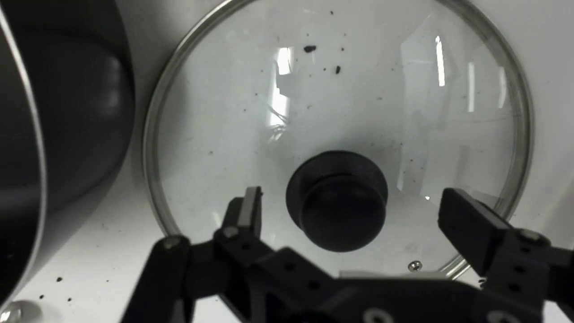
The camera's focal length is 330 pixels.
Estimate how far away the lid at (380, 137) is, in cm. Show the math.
Physical size ≈ 25.0 cm
Edges: (143, 134), (531, 139)
Size in the image = √((531 - 143)² + (139 - 134)²) = 388 px
Distance from the camera = focal length · physical size / size in the image = 330 · 25.0 / 388 = 21.3 cm
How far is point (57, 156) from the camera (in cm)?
11.8
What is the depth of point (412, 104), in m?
0.205
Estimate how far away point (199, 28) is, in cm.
19.2
